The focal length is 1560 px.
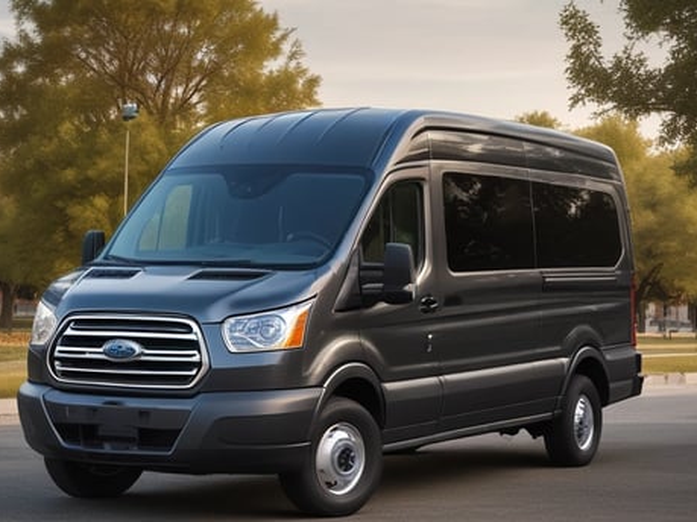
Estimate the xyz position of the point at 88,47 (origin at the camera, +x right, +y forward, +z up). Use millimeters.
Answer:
(-8889, 53295, 7303)

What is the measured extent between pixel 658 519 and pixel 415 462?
376 centimetres

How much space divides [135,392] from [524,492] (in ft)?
11.0

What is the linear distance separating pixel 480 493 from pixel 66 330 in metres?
3.32

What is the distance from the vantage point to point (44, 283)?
6248 centimetres

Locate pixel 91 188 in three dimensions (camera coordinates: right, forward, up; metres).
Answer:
(-8.54, 51.80, 2.40)

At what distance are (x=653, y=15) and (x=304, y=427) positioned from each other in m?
19.1

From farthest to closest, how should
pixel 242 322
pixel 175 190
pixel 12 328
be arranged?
pixel 12 328
pixel 175 190
pixel 242 322

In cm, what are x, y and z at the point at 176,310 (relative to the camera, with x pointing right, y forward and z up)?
(-100, 907, -29)

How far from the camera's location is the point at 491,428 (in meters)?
11.3

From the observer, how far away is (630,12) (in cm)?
2788

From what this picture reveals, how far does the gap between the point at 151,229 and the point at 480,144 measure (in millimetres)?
2625

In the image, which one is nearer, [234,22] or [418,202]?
[418,202]

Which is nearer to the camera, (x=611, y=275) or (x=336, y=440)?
(x=336, y=440)

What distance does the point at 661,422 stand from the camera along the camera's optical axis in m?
18.7

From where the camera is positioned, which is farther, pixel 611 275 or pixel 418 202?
pixel 611 275

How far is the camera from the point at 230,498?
10634mm

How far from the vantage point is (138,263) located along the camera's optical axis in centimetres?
1014

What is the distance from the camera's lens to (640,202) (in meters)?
74.8

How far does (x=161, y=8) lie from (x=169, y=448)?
44.3 m

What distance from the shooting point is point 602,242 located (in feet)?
44.8

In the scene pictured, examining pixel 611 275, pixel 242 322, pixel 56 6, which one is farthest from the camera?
pixel 56 6

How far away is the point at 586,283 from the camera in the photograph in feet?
43.0
